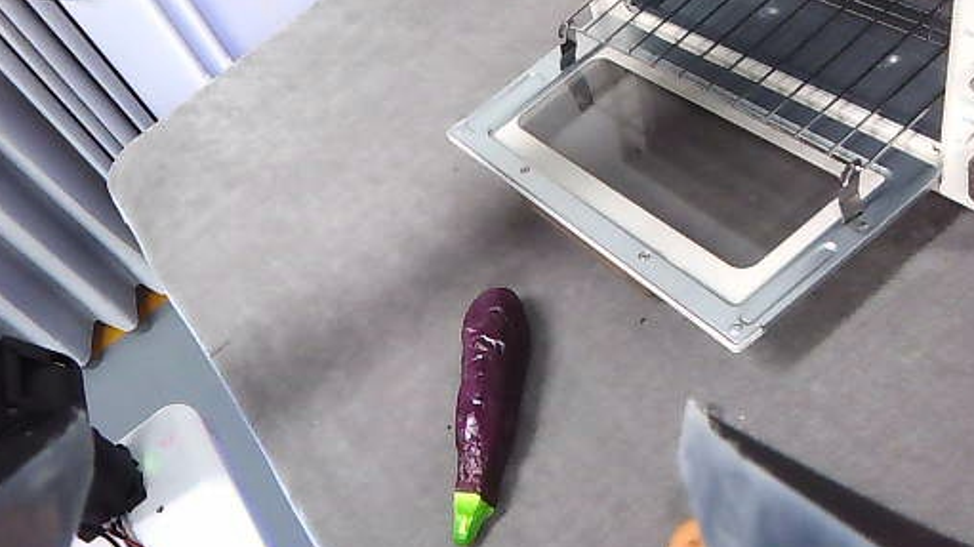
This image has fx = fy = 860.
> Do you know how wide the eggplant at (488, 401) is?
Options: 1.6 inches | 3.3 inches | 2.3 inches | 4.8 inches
1.6 inches
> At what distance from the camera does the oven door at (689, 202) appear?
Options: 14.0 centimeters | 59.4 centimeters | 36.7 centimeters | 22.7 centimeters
59.4 centimeters
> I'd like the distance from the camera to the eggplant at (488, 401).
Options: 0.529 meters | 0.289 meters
0.529 meters
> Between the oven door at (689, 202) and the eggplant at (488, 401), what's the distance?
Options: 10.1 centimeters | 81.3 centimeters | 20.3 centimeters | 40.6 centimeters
20.3 centimeters
